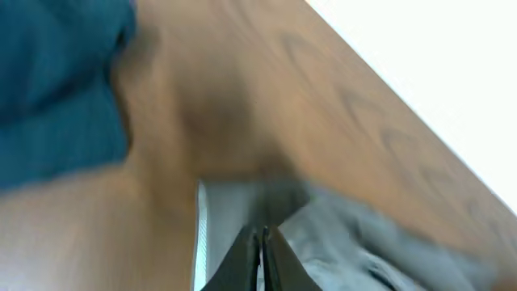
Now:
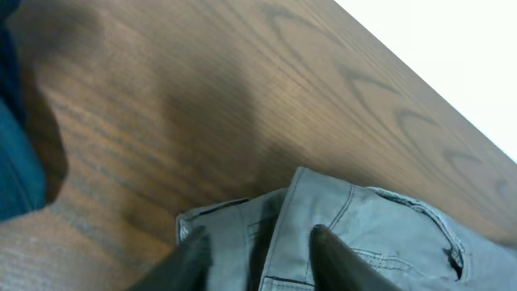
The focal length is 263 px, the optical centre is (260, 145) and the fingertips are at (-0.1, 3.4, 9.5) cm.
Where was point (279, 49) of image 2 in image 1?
[290, 69]
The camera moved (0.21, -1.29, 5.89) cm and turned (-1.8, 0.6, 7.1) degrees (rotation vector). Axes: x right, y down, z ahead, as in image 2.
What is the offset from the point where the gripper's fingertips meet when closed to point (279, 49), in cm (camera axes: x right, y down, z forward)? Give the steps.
Match in image 1: (290, 69)
Lens distortion: small
With the camera's turn undone = (290, 69) rotated by (1.8, -0.6, -7.1) degrees = (277, 57)
Disparity in y = 57 - 49 = 8 px, too small to triangulate
Depth by eye ~ 25.6 cm
Right of the camera = (x - centre x) * depth / focal length = (279 - 260) * 25.6 / 263 = 1.8 cm
Down from the camera = (y - centre y) * depth / focal length = (49 - 145) * 25.6 / 263 = -9.3 cm
Offset = (right, down, depth) - fingertips = (1.8, -9.3, 25.6) - (-0.1, 3.4, 9.5) = (1.9, -12.7, 16.1) cm
Between the fingers? no
